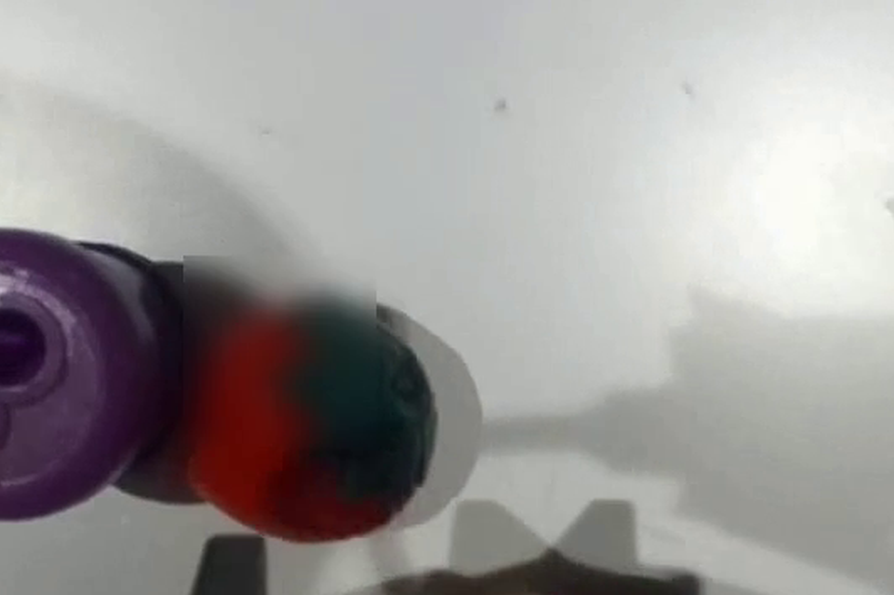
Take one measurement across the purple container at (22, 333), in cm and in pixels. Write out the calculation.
Real span ≈ 4.4 cm
Edges: (19, 231), (19, 518)
Span in pixels = 518 - 231 = 287 px
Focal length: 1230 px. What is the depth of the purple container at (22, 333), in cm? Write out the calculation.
Distance = focal length · real span / span in pixels = 1230 · 4.4 / 287 = 18.9 cm
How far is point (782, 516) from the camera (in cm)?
24.3
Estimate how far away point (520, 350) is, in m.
0.241
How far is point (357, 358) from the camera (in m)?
0.203
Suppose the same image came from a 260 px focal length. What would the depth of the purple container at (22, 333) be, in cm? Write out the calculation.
Distance = focal length · real span / span in pixels = 260 · 4.4 / 287 = 4.0 cm
